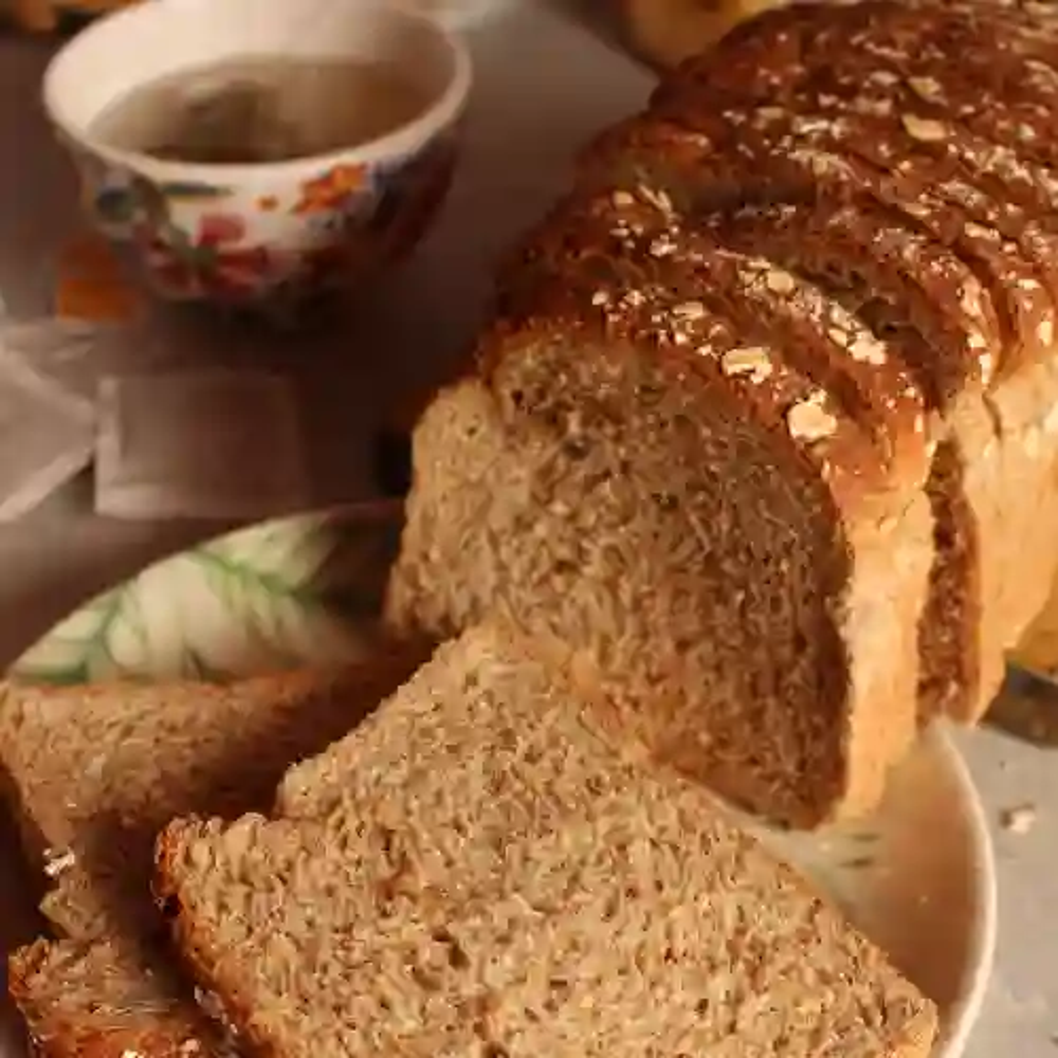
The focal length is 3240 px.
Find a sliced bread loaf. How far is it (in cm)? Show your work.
Pixel: (684, 532)
Edges: (489, 337), (900, 756)
Size in the image = sqrt((900 - 489)^2 + (756 - 337)^2) = 587 px
Actual size: about 12.0 cm
Distance from the camera = focal length * actual size / size in the image = 3240 * 12.0 / 587 = 66.2 cm
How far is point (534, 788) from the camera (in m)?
0.649
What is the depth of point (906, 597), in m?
0.651
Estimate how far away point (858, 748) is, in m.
0.659
